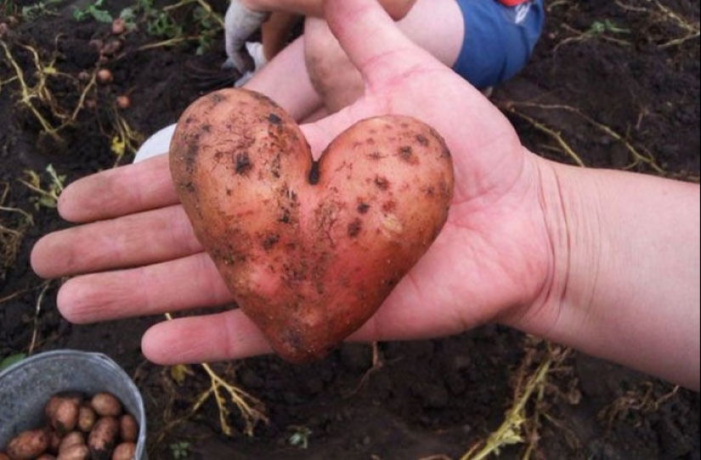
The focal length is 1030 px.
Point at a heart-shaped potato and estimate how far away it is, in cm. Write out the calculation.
Position in the image: (308, 212)
Endpoints: (170, 158), (420, 255)
Apparent size = √((420 - 170)² + (255 - 158)²) = 268 px
Actual size ≈ 9.3 cm
Distance from the camera = focal length · actual size / apparent size = 1030 · 9.3 / 268 = 35.7 cm
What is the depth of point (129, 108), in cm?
51.8
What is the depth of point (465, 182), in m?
0.395
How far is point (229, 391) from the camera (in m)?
0.459
